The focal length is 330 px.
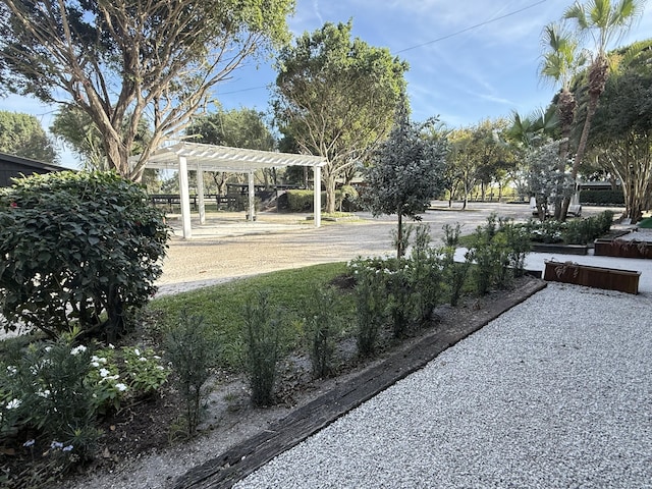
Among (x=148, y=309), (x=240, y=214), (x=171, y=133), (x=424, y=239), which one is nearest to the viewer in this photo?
(x=148, y=309)

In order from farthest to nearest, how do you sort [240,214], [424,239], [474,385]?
[240,214], [424,239], [474,385]

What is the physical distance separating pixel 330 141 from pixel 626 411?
1806 cm

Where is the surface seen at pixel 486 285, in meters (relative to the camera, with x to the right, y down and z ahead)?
(2.09, 0.54, 4.30)

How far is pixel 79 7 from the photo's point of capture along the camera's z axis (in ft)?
33.1

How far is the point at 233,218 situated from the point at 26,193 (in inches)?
596

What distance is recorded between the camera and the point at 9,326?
240 centimetres

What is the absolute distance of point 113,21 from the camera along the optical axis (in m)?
10.4

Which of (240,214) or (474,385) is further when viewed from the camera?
(240,214)

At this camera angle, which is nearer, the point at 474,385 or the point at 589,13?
the point at 474,385

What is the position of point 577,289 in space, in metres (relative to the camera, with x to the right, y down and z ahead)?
(3.58, 0.65, 4.69)

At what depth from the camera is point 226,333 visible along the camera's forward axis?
10.6 feet

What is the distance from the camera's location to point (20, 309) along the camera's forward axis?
2.35 metres

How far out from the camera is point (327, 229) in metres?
13.3

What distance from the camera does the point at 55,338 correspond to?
8.46 feet

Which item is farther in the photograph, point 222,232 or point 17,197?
point 222,232

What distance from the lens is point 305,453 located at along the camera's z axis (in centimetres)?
166

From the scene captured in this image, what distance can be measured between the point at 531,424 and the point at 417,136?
4.15 metres

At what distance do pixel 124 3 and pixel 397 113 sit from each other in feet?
28.6

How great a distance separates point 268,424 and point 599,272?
16.8 ft

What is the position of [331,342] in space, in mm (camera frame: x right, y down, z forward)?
(41, 728, 2439)

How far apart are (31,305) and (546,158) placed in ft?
35.7

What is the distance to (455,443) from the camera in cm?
174
